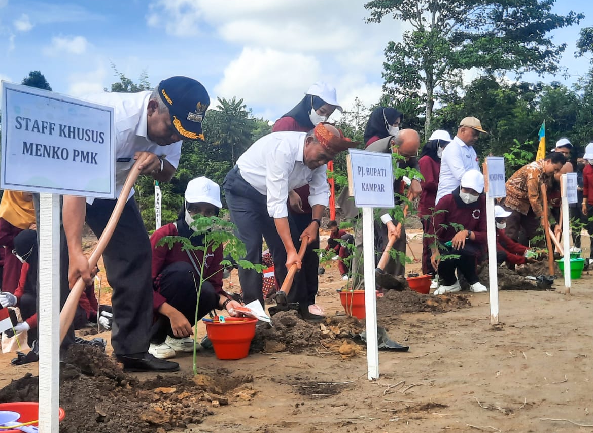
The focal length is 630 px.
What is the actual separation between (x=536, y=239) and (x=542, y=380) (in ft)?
20.5

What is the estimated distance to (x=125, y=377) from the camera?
3.36 m

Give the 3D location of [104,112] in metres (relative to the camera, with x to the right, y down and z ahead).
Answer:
(-0.78, -0.42, 2.55)

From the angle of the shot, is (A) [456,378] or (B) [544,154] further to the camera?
(B) [544,154]

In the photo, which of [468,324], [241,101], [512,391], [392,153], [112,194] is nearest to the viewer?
[112,194]

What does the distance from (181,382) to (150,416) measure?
0.68 metres

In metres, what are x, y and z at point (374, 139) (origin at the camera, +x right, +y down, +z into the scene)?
(0.88, -0.87, 7.13)

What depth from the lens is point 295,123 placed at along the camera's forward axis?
20.3 feet

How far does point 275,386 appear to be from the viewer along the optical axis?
3.72m

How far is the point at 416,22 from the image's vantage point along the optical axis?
2665 cm

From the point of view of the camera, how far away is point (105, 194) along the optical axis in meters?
2.51

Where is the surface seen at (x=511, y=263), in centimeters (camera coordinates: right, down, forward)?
(293, 64, 859)

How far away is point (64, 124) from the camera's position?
2.34m

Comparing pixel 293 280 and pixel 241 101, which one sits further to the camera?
pixel 241 101

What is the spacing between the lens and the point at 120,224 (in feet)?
12.4

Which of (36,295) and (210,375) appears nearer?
(210,375)

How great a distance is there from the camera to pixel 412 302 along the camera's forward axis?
258 inches

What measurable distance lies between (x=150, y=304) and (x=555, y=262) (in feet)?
24.7

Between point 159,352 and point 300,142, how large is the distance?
197 cm

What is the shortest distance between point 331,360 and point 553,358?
1.47 meters

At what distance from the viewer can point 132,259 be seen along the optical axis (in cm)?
378

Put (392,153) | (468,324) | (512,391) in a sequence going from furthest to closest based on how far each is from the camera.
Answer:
(392,153) → (468,324) → (512,391)

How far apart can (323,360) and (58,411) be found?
2.47 meters
